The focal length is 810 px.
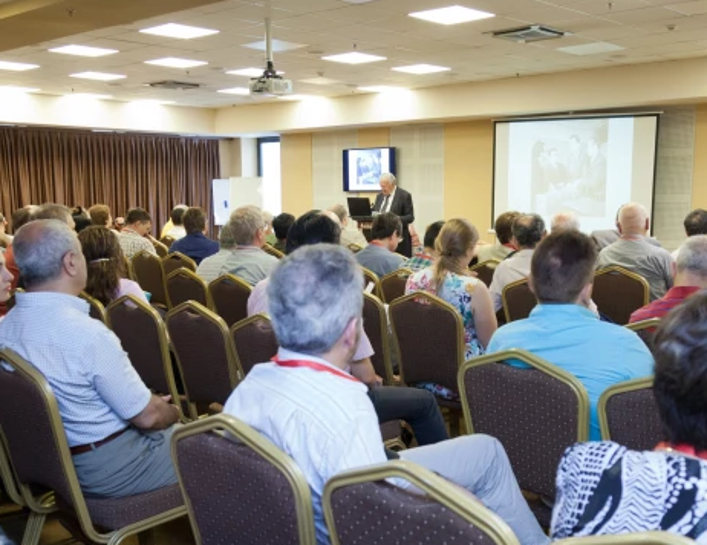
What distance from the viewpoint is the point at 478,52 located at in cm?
1017

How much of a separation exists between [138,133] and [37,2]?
34.1 ft

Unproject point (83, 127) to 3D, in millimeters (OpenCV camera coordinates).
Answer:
(-5031, -2676, 15565)

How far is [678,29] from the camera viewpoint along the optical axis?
8685 mm

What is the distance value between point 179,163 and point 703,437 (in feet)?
58.4

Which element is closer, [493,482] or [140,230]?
[493,482]

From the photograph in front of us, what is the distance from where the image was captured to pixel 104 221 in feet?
25.8

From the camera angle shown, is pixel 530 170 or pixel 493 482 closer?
pixel 493 482

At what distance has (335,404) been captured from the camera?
1740 millimetres

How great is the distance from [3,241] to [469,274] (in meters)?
5.07

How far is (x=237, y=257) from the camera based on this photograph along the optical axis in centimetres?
554

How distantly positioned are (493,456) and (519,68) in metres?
10.1

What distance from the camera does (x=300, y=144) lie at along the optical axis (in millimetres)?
16667

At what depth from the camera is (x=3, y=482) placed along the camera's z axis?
2713mm

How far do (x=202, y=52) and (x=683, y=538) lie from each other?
1004cm

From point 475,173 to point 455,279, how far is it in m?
9.96

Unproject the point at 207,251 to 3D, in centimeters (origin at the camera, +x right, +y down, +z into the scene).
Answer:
(-133, -18, 750)

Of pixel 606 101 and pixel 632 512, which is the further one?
pixel 606 101

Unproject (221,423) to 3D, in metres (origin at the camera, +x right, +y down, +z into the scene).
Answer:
(-0.26, 0.30, 1.61)

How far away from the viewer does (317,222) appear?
422 cm

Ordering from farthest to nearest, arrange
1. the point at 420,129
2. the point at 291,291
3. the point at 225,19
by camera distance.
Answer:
the point at 420,129 → the point at 225,19 → the point at 291,291

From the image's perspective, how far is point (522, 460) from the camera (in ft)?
7.98

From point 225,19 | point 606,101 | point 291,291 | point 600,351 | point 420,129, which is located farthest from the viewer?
point 420,129
